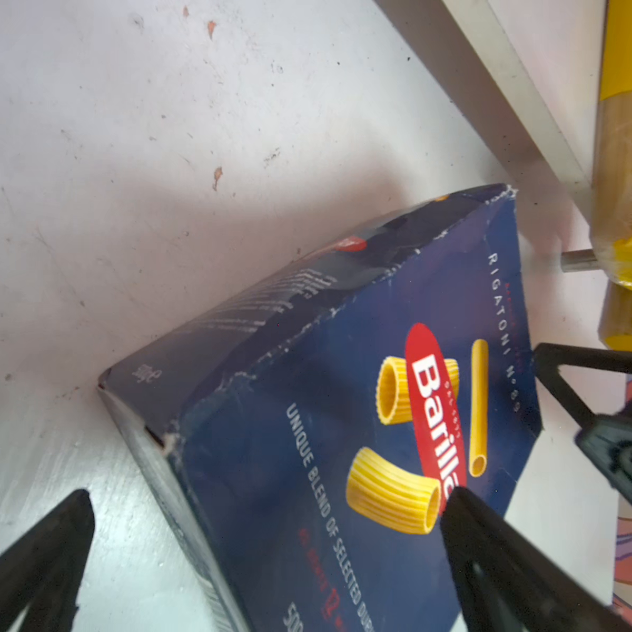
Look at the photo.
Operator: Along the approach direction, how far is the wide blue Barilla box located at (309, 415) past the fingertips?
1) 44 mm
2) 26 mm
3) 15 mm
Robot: 3
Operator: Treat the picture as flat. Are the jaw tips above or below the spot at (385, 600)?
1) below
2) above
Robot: 2
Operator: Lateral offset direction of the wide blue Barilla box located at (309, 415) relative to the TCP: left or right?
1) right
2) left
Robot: 1
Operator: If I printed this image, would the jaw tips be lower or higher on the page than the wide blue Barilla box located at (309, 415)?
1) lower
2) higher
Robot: 1
